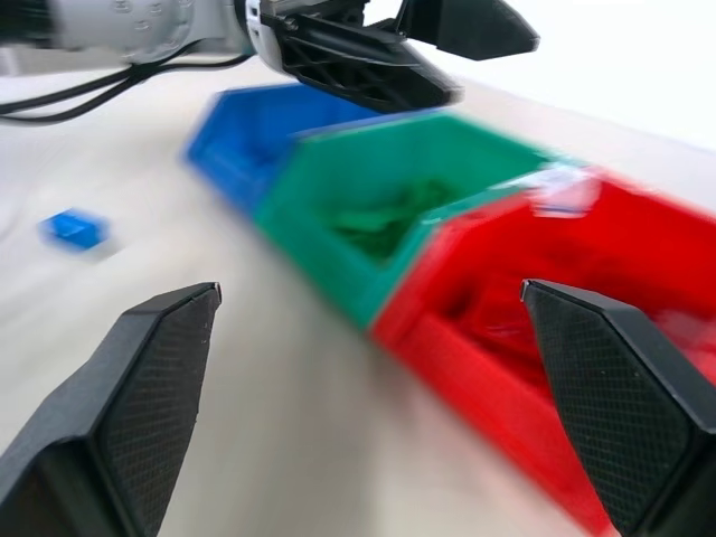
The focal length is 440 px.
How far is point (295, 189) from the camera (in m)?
0.289
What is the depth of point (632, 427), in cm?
6.5
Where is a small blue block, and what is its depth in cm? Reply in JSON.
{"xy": [73, 228], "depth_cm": 29.0}
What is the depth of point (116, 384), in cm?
6.0
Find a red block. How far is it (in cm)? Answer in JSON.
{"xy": [436, 307], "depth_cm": 23.1}
